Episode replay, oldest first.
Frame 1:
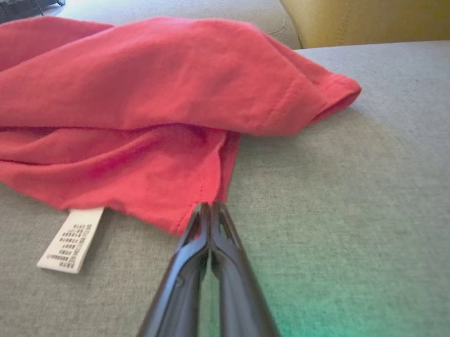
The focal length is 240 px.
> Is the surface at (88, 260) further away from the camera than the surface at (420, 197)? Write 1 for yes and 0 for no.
0
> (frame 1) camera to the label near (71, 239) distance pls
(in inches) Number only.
5.0
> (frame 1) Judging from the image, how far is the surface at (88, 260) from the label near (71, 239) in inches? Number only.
0.6
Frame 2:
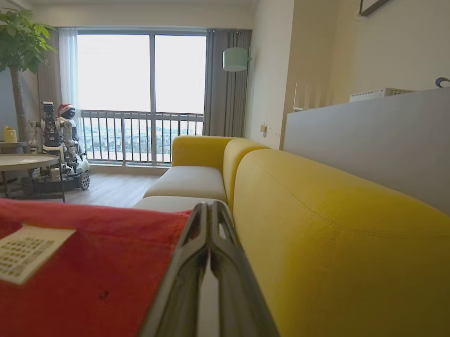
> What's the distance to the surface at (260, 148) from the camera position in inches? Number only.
58.7
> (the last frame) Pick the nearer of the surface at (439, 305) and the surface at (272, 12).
surface at (439, 305)
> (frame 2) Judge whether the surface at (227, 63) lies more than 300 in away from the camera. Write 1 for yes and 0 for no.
0
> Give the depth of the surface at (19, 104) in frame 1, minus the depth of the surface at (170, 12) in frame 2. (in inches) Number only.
-106.8
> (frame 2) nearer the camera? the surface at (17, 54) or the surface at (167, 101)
surface at (17, 54)
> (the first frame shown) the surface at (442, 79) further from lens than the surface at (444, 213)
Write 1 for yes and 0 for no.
1
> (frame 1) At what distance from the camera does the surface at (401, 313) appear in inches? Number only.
4.3
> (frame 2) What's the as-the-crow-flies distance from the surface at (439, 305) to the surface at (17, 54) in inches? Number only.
135.0
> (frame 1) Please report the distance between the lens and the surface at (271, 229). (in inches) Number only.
5.4
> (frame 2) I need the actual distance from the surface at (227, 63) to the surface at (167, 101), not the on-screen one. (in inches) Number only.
43.5
